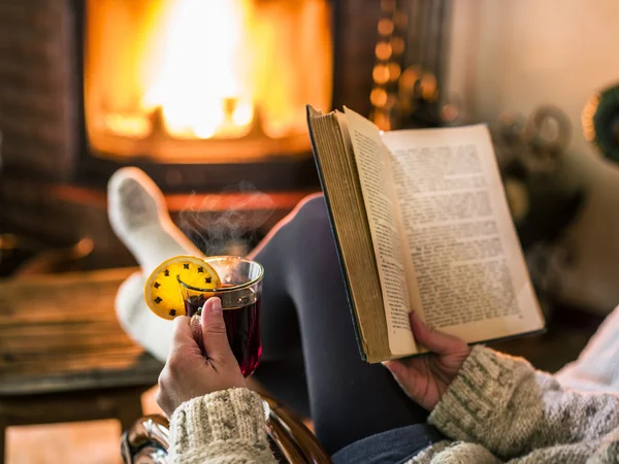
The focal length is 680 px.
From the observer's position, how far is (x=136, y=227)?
4.00ft

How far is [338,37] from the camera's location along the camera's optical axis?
2.11 meters

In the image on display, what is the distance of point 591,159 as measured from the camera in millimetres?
2004

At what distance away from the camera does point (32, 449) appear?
4.70ft

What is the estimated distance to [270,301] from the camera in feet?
2.94

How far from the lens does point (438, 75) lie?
236cm

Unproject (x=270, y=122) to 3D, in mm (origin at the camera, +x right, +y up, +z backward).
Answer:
(-126, 358, -2227)

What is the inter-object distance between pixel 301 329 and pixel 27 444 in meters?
0.91

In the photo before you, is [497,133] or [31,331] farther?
[497,133]

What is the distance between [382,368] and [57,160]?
159 cm

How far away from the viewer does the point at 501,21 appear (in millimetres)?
2258

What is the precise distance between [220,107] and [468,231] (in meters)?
1.47

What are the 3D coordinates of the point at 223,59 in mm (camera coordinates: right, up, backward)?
(-269, 540, -2139)

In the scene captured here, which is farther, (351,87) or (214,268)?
(351,87)

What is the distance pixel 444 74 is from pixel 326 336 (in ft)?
5.91

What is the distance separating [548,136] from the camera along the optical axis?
2.11 meters

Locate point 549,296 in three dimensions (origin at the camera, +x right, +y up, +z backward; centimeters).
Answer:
(74, -20, -211)

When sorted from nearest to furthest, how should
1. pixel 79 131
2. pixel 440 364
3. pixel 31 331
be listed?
pixel 440 364
pixel 31 331
pixel 79 131

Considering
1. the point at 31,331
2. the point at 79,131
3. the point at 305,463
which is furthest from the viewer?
the point at 79,131

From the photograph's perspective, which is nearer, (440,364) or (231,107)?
(440,364)

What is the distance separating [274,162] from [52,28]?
29.4 inches

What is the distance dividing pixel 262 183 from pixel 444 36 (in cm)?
82

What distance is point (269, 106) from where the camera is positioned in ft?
7.33
